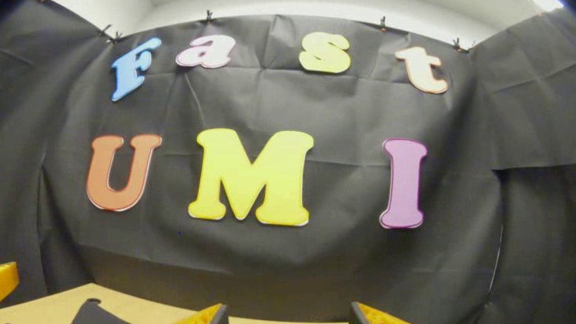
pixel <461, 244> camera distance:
0.671 m.
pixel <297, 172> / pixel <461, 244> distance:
0.646 m.
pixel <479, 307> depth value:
0.596 m.
